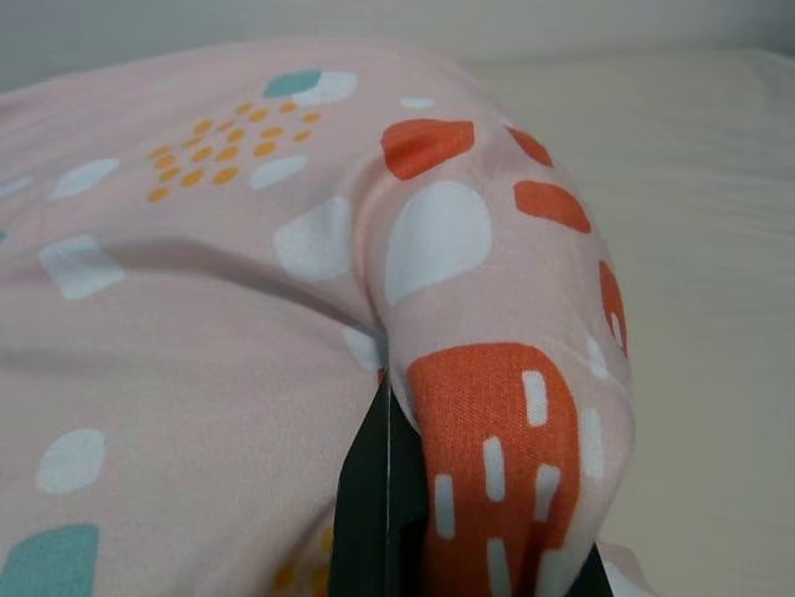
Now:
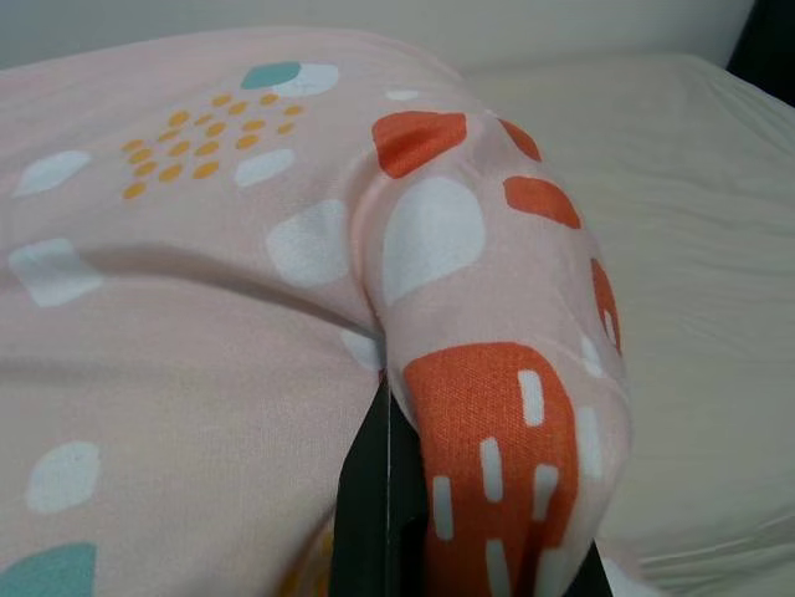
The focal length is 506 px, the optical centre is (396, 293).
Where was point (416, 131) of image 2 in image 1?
moved
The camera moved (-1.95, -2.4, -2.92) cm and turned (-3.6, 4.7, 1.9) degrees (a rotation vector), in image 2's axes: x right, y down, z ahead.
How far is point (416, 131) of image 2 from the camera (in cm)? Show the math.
Same point in image 1: it moved, so can't triangulate
Depth ≈ 11.8 cm
